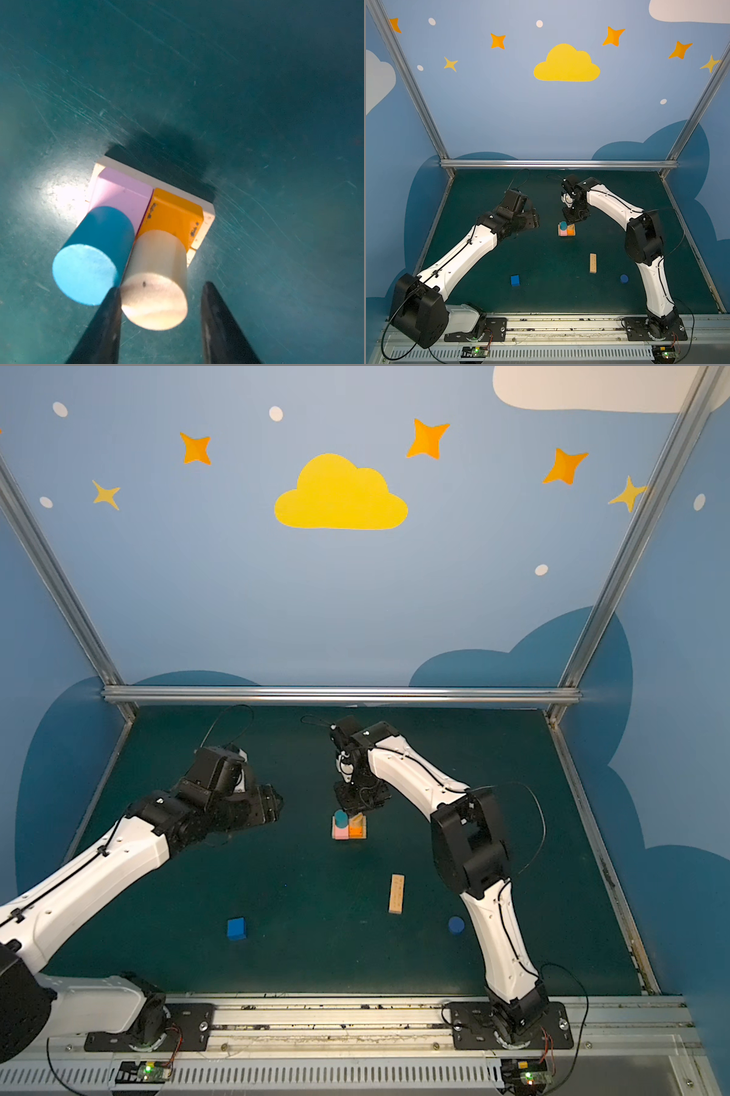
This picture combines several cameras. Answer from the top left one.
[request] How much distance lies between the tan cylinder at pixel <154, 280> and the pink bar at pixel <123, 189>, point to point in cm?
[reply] roughly 4.2 cm
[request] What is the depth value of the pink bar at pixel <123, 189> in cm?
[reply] roughly 11.1 cm
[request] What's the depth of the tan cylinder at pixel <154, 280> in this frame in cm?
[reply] roughly 9.3 cm
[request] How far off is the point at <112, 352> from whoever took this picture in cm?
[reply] roughly 8.1 cm
